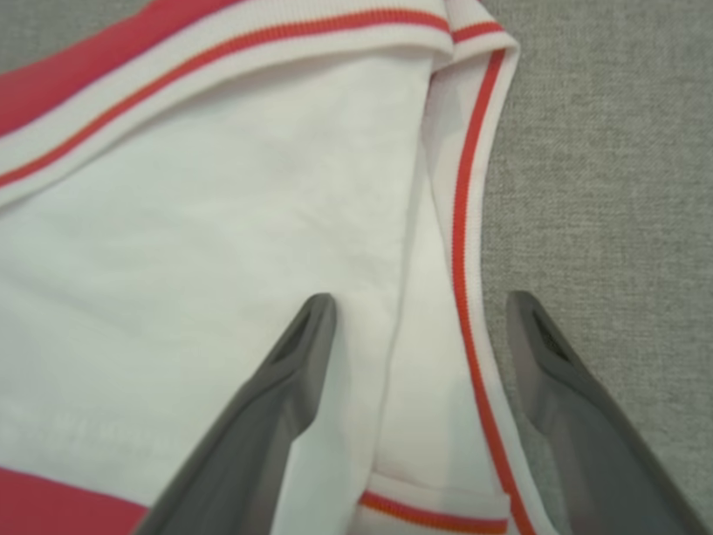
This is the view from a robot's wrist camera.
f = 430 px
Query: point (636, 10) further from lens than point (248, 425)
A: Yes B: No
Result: A
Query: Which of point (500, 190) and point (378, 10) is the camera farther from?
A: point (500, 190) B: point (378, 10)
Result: A
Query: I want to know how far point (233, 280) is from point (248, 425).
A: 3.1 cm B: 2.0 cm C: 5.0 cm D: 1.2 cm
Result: C
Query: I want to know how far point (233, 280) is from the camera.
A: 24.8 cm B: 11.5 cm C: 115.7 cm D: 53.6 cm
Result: B
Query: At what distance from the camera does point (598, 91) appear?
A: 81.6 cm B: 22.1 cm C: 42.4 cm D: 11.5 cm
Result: D
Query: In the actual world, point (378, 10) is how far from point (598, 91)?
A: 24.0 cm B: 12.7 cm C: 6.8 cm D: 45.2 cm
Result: C
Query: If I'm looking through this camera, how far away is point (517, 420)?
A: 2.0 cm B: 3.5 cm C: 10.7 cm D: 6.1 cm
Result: C
